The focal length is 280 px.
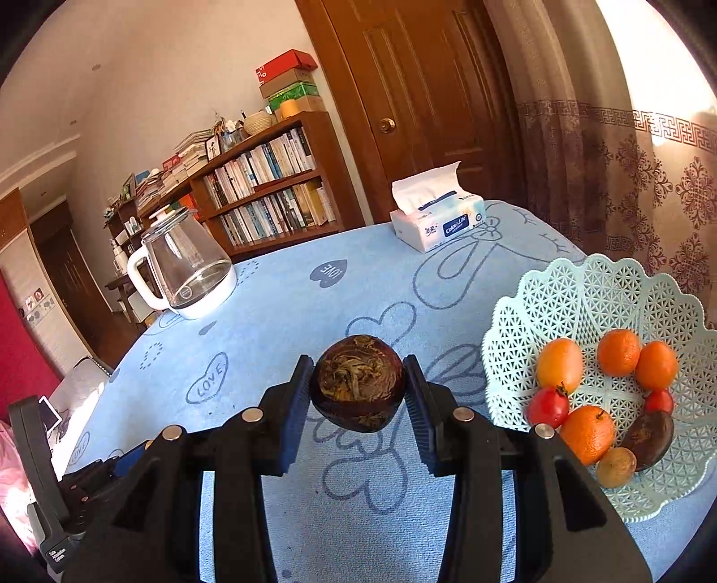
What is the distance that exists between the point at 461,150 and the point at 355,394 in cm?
125.3

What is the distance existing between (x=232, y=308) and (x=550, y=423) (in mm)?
444

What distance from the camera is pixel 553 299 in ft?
0.632

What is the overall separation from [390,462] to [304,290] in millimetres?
286

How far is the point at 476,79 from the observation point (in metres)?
0.825

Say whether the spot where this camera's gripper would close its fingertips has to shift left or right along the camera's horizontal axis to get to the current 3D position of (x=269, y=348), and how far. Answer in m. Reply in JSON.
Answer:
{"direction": "left", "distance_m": 0.105}

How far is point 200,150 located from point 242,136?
0.292 metres

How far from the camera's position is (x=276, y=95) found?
0.976m

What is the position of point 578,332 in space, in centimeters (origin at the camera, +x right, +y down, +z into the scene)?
(19.5, 3.4, 18.1)

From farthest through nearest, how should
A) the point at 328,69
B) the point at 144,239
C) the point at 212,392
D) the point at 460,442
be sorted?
the point at 328,69 > the point at 144,239 > the point at 212,392 > the point at 460,442

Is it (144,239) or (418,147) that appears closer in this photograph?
(144,239)

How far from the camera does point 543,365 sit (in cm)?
15.5

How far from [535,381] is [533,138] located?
0.925 meters

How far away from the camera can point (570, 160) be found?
1.835ft

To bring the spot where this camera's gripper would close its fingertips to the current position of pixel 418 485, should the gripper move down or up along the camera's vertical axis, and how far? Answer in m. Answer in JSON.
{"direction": "down", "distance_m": 0.089}

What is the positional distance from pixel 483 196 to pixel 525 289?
1129 mm

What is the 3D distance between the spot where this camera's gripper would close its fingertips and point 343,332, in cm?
16.8

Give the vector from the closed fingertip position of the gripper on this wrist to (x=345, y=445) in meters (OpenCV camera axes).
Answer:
(-0.009, 0.079, 0.058)

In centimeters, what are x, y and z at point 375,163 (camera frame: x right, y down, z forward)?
(9.6, -61.9, 121.1)

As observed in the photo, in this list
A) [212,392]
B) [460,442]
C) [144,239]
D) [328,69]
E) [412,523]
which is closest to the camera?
[460,442]

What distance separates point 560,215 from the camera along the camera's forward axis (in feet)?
2.275

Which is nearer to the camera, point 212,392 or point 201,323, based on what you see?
point 212,392

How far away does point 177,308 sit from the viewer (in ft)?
1.437

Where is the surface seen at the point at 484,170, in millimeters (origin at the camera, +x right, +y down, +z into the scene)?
(581, -555, 1056)

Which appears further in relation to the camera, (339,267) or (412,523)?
(339,267)

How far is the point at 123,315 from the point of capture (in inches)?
121.76

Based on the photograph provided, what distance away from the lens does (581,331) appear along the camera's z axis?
0.597 ft
